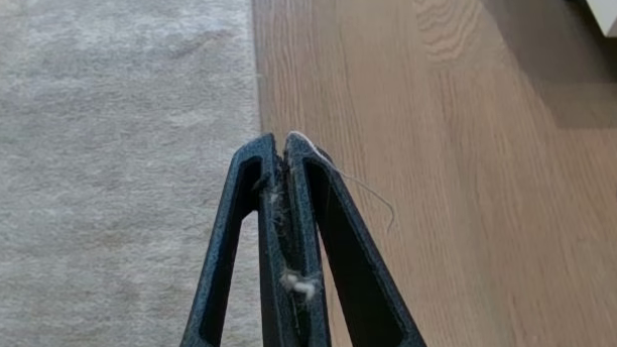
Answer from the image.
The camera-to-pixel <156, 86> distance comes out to 38 inches.
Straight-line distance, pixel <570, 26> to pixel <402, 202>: 19 inches.
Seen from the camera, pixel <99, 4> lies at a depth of 42 inches.
